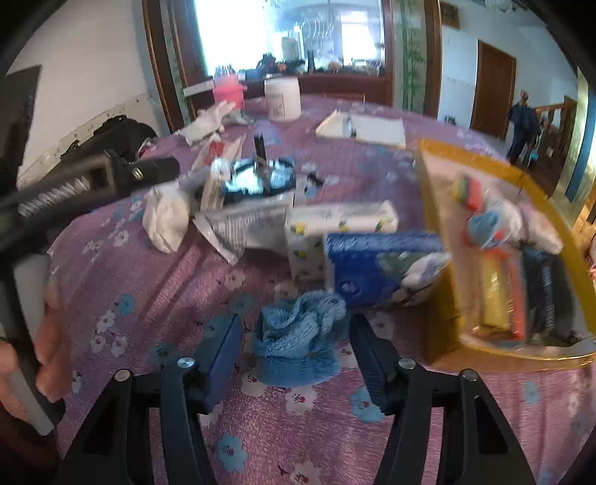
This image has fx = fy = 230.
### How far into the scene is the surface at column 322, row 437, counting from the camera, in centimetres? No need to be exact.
10

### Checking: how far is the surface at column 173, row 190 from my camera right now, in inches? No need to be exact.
8

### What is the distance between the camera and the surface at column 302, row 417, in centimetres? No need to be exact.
11

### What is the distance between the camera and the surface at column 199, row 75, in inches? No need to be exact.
43

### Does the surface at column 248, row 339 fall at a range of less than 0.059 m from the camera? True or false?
False

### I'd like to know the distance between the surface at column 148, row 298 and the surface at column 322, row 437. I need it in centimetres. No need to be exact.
18

